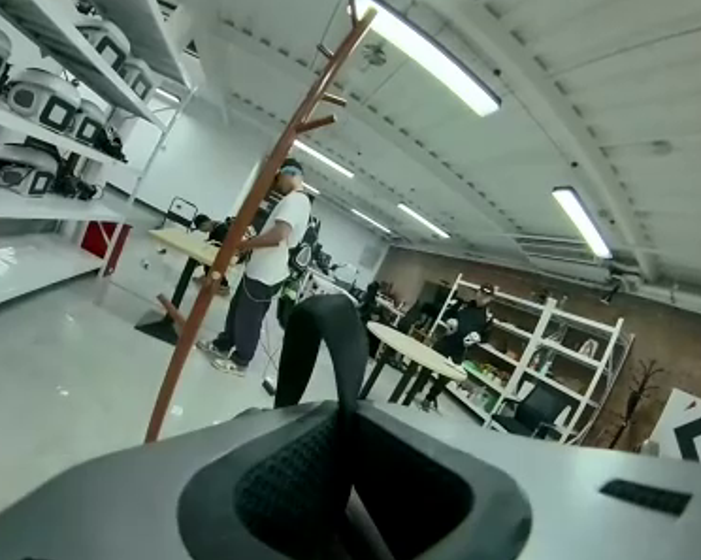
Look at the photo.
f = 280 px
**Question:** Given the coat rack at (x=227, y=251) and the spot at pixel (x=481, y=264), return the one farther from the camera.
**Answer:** The spot at pixel (x=481, y=264).

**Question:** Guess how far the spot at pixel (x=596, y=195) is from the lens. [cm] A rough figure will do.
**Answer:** Around 222 centimetres.

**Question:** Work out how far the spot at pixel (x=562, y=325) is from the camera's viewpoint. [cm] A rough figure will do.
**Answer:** Around 359 centimetres.

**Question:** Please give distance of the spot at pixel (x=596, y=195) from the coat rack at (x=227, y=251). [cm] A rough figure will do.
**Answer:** Around 323 centimetres.

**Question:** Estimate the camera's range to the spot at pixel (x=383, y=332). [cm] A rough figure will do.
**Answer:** Around 251 centimetres.

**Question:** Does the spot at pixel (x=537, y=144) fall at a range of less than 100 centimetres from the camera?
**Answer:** No.

